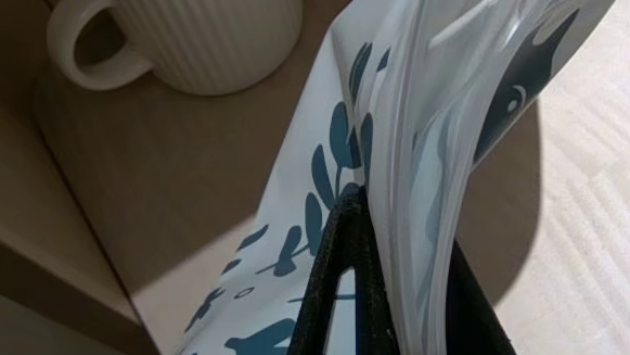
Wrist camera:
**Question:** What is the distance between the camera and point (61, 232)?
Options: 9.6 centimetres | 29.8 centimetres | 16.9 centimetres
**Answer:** 29.8 centimetres

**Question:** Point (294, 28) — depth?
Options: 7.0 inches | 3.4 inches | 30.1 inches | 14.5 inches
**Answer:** 14.5 inches

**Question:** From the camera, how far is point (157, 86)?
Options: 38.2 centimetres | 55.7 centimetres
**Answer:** 38.2 centimetres

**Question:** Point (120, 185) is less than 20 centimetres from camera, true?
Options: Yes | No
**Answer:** No

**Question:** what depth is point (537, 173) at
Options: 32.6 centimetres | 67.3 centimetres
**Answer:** 32.6 centimetres

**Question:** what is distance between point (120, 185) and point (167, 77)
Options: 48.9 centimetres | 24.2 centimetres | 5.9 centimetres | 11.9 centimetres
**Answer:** 5.9 centimetres

